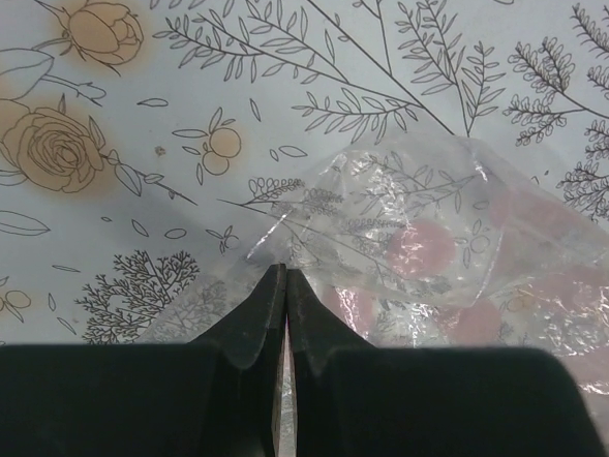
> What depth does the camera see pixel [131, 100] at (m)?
0.119 metres.
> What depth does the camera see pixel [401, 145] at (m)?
0.138 metres.
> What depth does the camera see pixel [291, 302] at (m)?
0.106 metres.
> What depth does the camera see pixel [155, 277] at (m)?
0.148 metres.
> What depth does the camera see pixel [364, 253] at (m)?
0.157 metres.
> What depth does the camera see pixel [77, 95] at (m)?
0.115 metres.
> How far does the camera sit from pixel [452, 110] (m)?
0.135 metres.
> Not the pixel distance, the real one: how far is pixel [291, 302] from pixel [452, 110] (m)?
0.084 metres.
